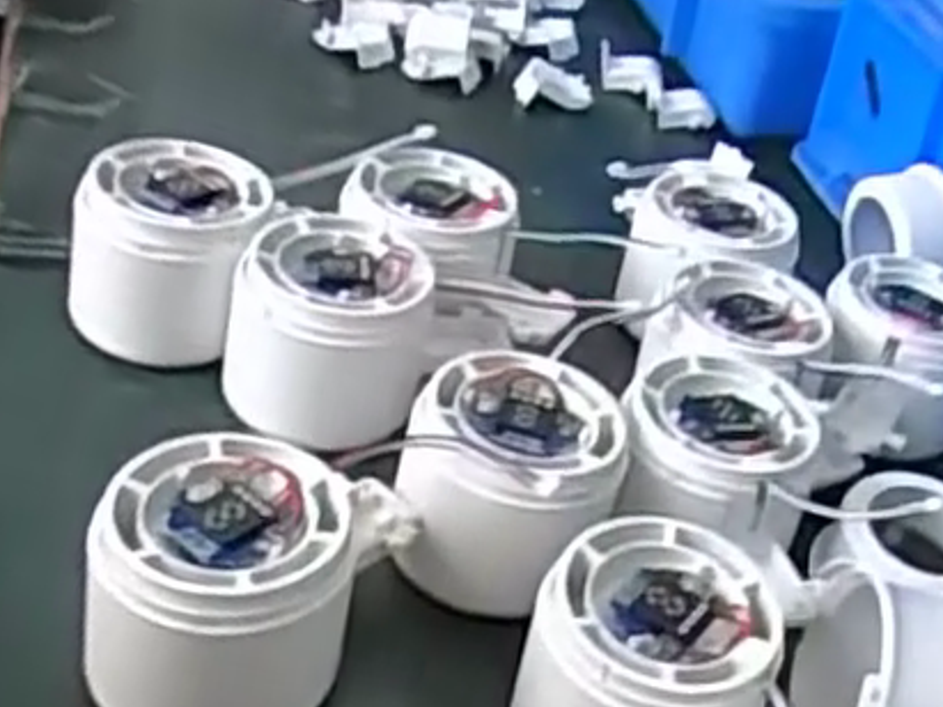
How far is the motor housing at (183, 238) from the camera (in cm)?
46.6
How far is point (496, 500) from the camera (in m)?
0.376
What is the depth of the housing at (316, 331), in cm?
45.0
